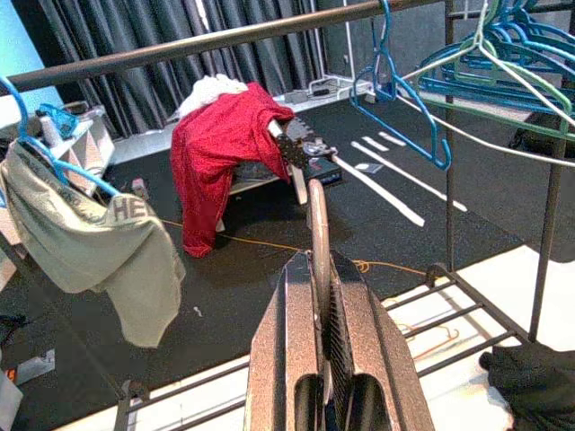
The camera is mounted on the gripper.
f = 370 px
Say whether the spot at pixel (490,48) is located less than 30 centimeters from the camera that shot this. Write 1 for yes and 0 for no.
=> 0
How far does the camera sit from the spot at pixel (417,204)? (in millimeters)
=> Roughly 1496 millimeters.
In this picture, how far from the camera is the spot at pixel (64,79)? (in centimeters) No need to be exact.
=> Roughly 37 centimeters.
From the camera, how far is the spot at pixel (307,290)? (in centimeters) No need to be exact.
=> Roughly 8 centimeters.
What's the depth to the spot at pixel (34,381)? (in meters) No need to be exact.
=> Roughly 1.07 meters.
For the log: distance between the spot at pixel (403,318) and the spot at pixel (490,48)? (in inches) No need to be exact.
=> Roughly 31 inches.
